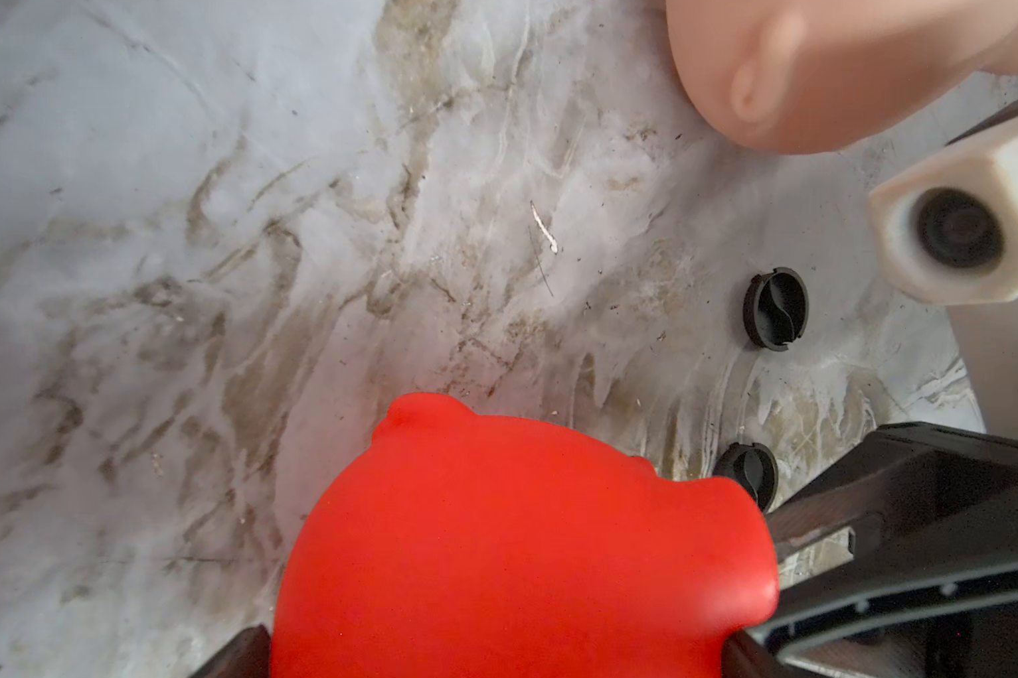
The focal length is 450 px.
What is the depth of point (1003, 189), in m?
0.090
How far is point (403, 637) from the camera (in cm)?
7.3
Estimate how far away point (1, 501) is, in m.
0.117
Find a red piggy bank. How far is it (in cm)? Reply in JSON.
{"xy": [517, 590], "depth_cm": 7.5}
